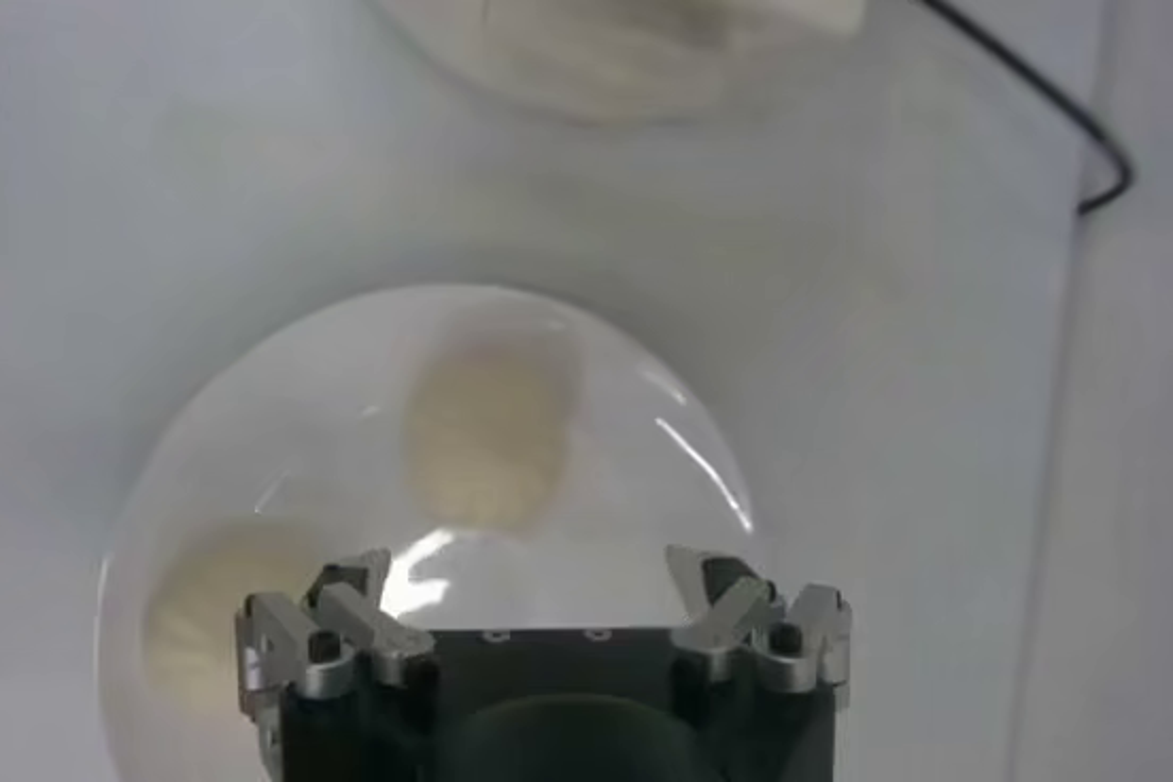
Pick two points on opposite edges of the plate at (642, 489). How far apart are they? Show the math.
Physical size: about 27.8 cm
Edges: (107, 605), (694, 397)
Size in pixels = sqrt((694 - 107)^2 + (605 - 397)^2) = 623 px
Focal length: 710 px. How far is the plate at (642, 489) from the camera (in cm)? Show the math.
Distance = focal length * physical size / size in pixels = 710 * 27.8 / 623 = 31.7 cm
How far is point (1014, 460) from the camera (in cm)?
39.5
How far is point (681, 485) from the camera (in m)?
0.349
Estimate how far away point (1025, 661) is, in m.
0.397
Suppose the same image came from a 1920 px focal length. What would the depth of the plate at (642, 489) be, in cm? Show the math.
Distance = focal length * physical size / size in pixels = 1920 * 27.8 / 623 = 85.7 cm
